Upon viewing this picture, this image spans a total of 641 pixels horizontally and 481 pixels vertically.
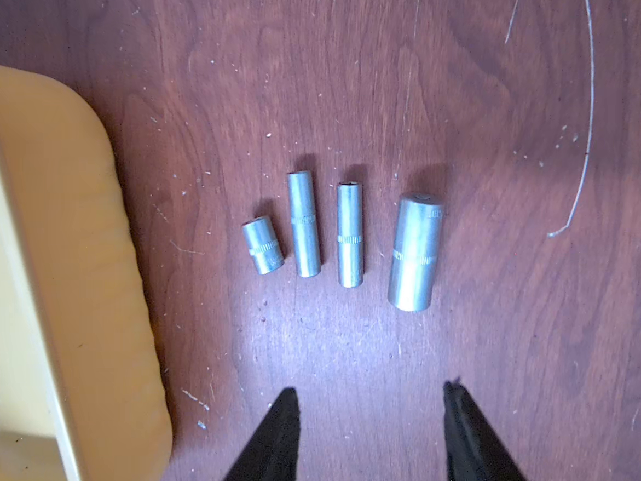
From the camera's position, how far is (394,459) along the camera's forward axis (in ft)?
0.664

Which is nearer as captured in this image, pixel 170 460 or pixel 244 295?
pixel 244 295

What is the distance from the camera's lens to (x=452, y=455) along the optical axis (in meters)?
0.090

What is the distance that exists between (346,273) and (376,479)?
113mm

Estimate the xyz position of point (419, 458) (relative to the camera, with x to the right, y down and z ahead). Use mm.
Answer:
(53, 105, 198)

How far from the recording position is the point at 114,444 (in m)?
0.187

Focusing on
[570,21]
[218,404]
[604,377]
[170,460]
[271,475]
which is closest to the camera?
[271,475]

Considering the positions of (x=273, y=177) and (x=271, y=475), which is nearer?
(x=271, y=475)

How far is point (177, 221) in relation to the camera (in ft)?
0.677

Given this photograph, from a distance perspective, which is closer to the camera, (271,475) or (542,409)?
(271,475)

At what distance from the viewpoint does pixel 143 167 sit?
0.205 meters

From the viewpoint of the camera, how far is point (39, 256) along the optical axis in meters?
0.163

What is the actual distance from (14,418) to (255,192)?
220 mm

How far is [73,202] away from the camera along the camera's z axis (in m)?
0.183

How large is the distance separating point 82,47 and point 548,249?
242 millimetres

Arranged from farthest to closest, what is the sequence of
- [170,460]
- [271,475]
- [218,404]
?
[170,460] → [218,404] → [271,475]

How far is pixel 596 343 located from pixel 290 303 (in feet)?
0.477

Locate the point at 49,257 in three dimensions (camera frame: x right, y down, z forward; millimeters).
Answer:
(-105, 5, 167)

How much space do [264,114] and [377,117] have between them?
0.179 feet

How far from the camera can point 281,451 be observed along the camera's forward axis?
83 mm

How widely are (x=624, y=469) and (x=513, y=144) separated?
6.05 inches

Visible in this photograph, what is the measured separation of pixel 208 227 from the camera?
20.1cm

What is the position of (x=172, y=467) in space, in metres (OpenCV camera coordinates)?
(-0.085, 0.125, 0.252)
